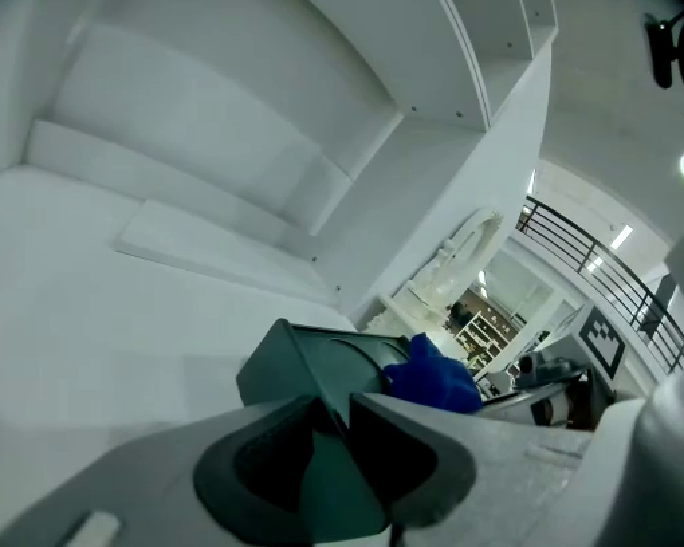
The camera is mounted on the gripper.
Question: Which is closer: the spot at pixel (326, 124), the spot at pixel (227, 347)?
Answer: The spot at pixel (227, 347).

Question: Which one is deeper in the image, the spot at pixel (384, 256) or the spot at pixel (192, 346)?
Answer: The spot at pixel (384, 256).

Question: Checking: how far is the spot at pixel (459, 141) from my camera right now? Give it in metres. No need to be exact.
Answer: 0.37 m.

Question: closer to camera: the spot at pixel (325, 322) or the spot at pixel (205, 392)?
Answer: The spot at pixel (205, 392).

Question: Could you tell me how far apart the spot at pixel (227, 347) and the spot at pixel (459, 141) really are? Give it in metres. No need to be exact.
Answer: 0.55 m.

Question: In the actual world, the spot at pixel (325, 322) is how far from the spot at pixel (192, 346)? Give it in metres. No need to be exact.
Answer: 0.24 m.

